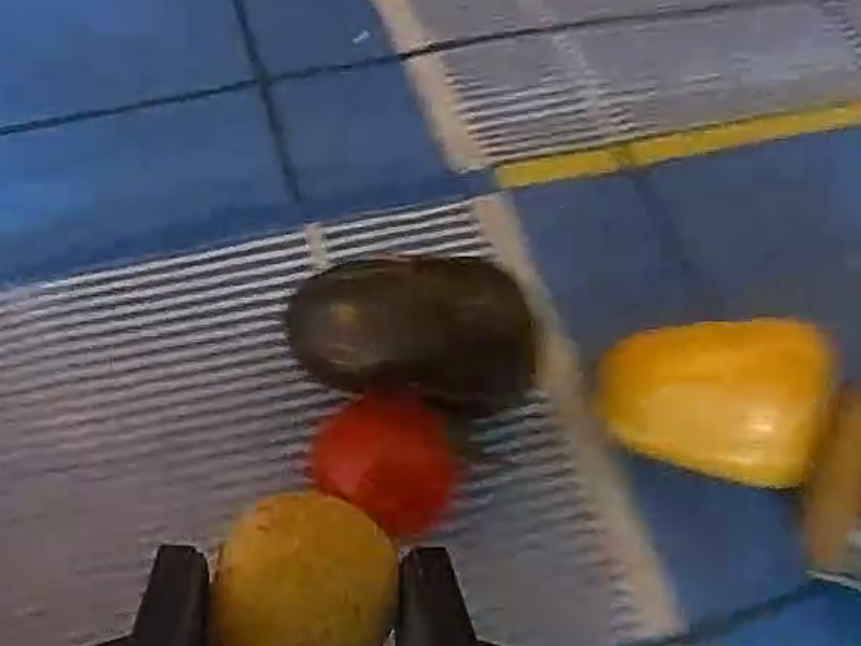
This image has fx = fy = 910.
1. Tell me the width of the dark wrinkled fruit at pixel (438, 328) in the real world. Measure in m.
Around 0.022 m, I'd say.
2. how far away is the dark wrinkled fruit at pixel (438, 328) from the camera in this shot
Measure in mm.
The camera is 146 mm from the dark wrinkled fruit at pixel (438, 328).
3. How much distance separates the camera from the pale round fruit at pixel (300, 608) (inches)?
Maybe 4.0 in.
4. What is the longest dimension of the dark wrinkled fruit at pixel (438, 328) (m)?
I make the dark wrinkled fruit at pixel (438, 328) about 0.042 m.
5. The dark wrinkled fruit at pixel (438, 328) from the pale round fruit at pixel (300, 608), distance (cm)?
Close to 6.0 cm.
